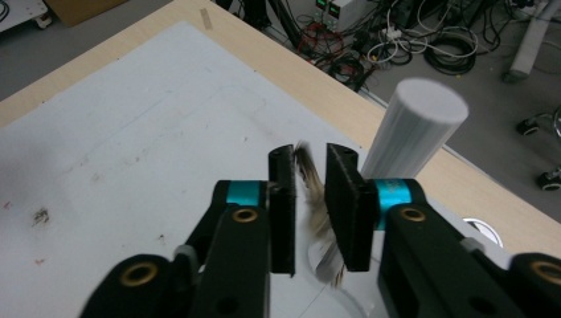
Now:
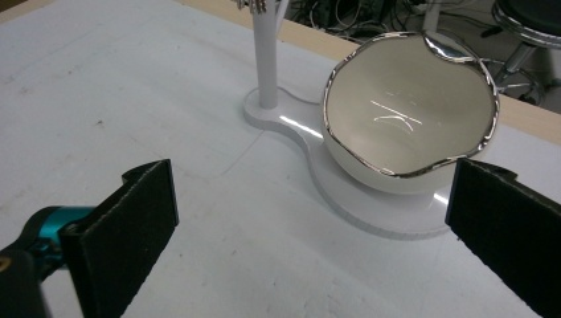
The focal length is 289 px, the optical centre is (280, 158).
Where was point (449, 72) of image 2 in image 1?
out of view
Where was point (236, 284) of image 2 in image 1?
out of view
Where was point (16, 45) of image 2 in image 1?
[93, 113]
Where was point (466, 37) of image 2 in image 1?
out of view
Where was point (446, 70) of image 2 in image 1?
out of view
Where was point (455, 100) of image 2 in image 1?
out of view
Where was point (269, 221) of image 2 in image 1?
out of view
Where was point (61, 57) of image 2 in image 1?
[131, 135]
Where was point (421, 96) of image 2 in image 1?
out of view
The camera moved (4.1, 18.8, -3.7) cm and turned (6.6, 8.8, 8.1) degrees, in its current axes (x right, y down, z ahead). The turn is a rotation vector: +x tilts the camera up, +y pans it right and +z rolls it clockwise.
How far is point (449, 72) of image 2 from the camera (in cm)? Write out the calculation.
In image 1: out of view, so can't triangulate
Depth ≈ 22.8 cm
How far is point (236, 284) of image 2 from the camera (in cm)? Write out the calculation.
In image 1: out of view, so can't triangulate
Depth ≈ 23.1 cm
